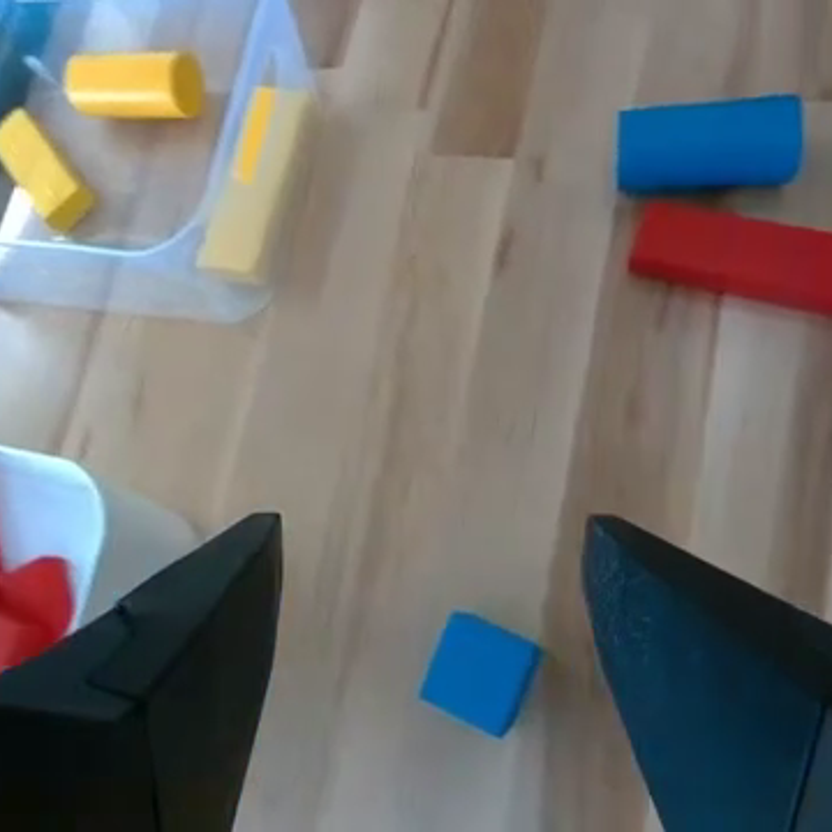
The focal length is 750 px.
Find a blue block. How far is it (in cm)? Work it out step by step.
Position in the image: (724, 142)
Endpoints: (706, 105), (712, 188)
Size in pixels = √((712 - 706)² + (188 - 105)²) = 83 px
Real size ≈ 3.0 cm
Distance from the camera = focal length · real size / size in pixels = 750 · 3.0 / 83 = 27.1 cm
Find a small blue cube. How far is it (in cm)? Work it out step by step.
Position in the image: (481, 669)
Endpoints: (460, 717), (500, 627)
Size in pixels = √((500 - 460)² + (717 - 627)²) = 98 px
Real size ≈ 3.1 cm
Distance from the camera = focal length · real size / size in pixels = 750 · 3.1 / 98 = 23.7 cm
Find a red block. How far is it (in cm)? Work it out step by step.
Position in the image: (780, 264)
Endpoints: (741, 293), (754, 220)
Size in pixels = √((754 - 741)² + (293 - 220)²) = 74 px
Real size ≈ 2.7 cm
Distance from the camera = focal length · real size / size in pixels = 750 · 2.7 / 74 = 27.4 cm
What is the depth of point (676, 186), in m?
0.282
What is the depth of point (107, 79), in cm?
35.7
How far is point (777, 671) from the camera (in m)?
0.066
